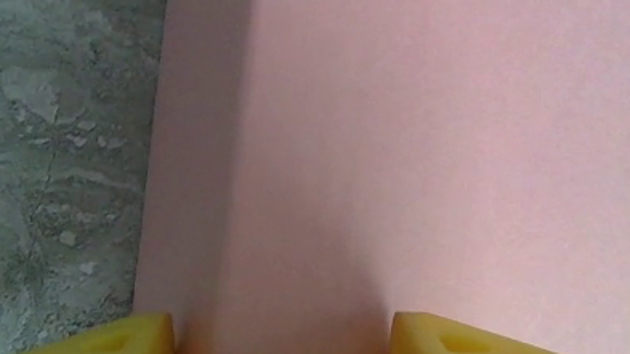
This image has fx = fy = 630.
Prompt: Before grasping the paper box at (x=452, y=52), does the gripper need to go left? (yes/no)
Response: No

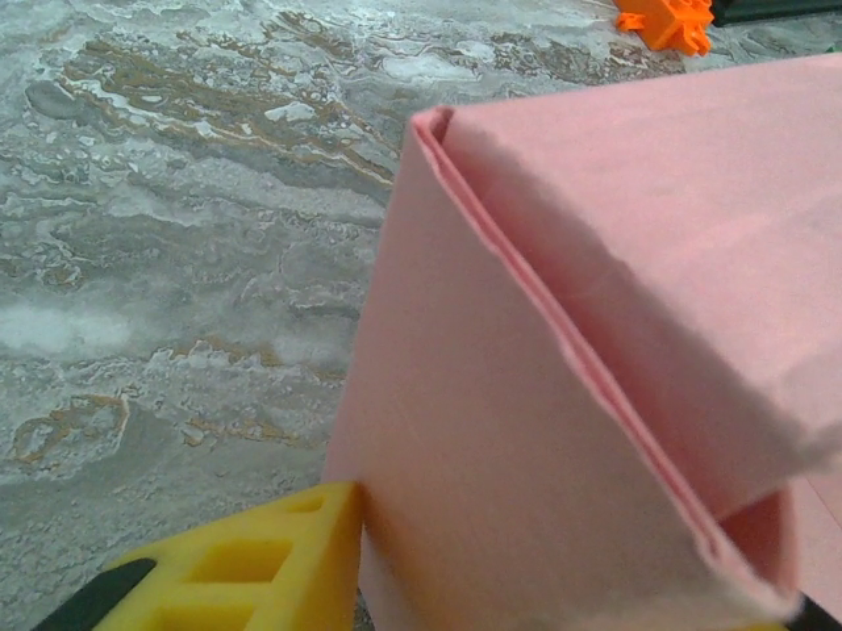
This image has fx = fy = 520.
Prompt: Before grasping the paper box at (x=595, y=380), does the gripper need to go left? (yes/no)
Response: No

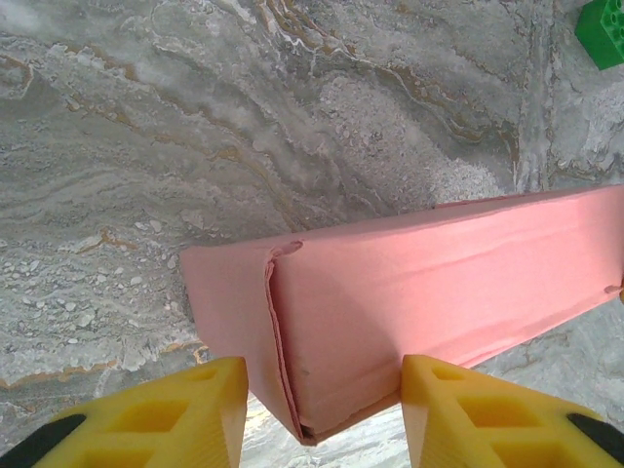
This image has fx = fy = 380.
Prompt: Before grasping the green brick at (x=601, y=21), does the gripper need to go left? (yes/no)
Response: No

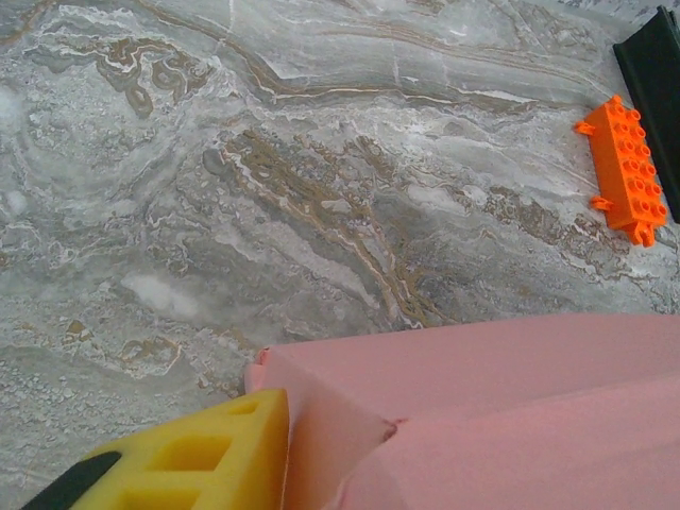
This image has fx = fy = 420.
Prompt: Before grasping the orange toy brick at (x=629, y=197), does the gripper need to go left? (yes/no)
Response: No

